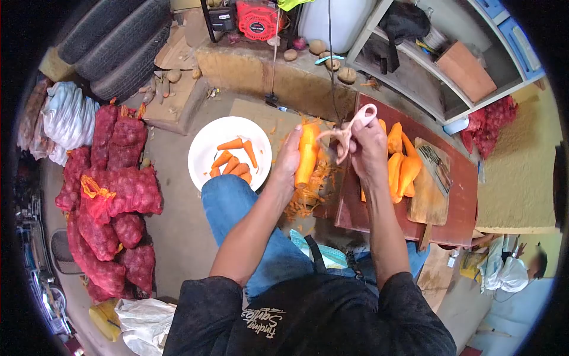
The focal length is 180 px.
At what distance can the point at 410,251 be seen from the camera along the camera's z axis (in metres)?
0.513

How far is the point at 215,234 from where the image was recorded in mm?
399

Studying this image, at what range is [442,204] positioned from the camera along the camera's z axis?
0.506m

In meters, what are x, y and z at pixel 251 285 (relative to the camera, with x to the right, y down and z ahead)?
(-0.096, 0.240, 0.387)

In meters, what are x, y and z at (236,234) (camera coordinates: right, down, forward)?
(-0.108, 0.094, 0.337)

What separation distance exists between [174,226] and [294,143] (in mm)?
840

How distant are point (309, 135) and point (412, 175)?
0.325 m

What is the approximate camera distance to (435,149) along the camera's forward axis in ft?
1.679

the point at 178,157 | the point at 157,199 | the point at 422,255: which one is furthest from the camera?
the point at 178,157

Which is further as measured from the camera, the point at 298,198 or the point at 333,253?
the point at 298,198

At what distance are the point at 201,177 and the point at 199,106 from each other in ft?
1.405

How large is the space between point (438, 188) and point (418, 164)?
0.615 ft

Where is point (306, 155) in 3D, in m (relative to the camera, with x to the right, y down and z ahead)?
(0.031, -0.062, 0.363)

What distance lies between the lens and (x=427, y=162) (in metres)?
0.504

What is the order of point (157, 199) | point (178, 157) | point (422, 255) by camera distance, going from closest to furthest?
point (422, 255) < point (157, 199) < point (178, 157)

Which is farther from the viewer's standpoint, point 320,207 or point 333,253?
point 320,207

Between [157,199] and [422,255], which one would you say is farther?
[157,199]

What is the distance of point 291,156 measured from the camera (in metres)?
0.352

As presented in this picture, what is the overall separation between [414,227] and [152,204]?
1122 mm

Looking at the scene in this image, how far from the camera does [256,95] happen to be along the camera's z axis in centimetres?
88.6

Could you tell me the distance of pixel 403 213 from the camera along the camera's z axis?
51.3cm

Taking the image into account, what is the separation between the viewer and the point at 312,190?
2.875 ft

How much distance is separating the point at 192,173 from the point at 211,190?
39.5cm
